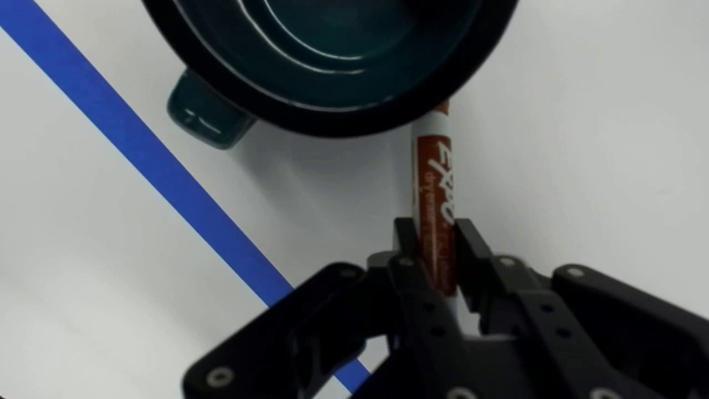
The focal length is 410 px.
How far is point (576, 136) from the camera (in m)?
0.21
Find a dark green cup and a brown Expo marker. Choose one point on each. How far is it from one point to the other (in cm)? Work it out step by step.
Dark green cup: at (332, 119), depth ≈ 12.4 cm
Brown Expo marker: at (434, 178), depth ≈ 16.0 cm
Gap across the image ≈ 4.1 cm
Depth gap = 16.0 − 12.4 = 3.6 cm
Distance = √(gap across the image² + depth gap²) = √(4.1² + 3.6²) = 5.5 cm
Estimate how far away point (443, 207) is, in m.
0.16
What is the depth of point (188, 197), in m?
0.24
